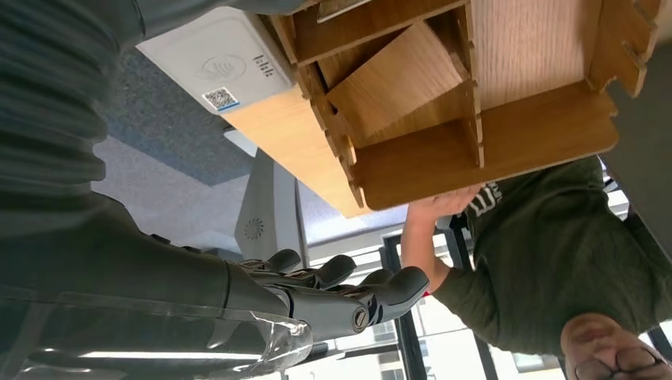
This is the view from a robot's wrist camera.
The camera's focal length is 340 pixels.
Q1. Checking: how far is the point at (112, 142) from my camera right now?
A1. 123.3 cm

